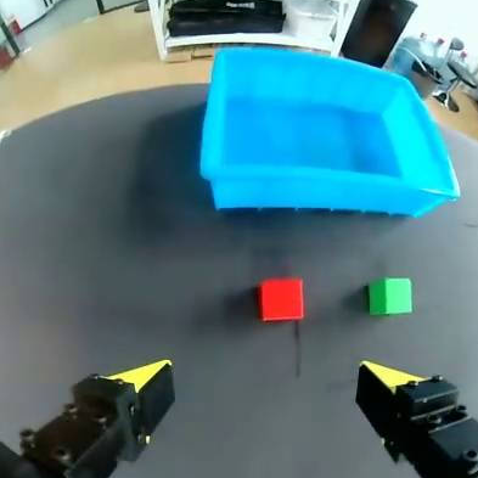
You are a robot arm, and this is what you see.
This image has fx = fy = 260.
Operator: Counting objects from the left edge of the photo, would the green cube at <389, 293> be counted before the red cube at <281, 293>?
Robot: no
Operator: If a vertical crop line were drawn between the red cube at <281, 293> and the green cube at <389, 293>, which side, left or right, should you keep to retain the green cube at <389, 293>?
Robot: right
